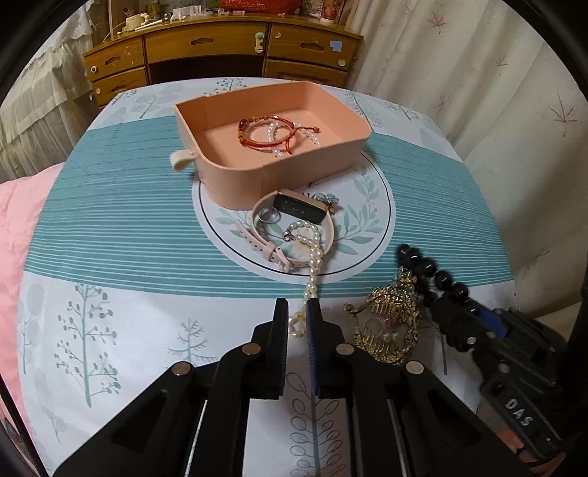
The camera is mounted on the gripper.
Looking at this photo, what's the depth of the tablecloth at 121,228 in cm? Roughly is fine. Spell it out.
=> sixteen centimetres
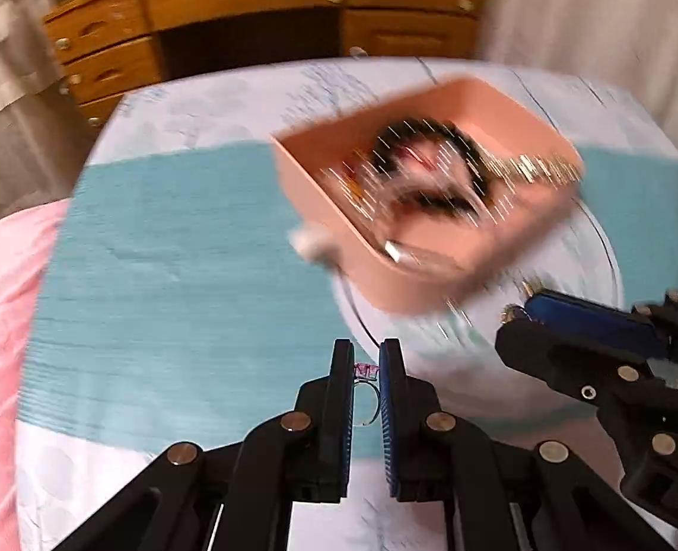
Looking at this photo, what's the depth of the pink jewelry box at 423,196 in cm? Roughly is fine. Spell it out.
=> twenty-one centimetres
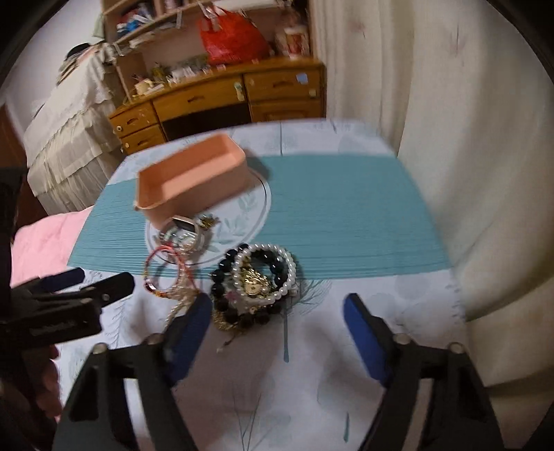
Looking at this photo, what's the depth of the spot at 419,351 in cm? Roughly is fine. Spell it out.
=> six centimetres
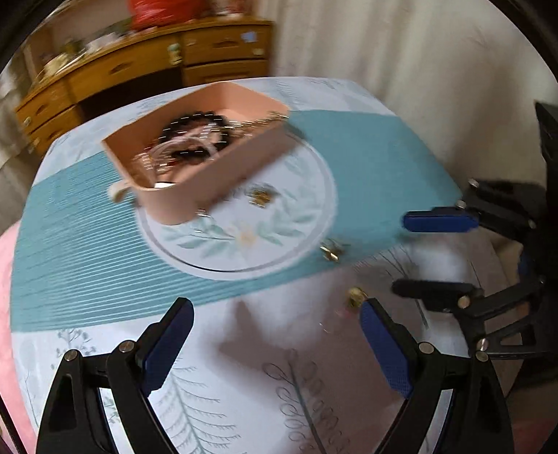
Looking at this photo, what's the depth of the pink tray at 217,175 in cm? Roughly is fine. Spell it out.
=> eighteen centimetres
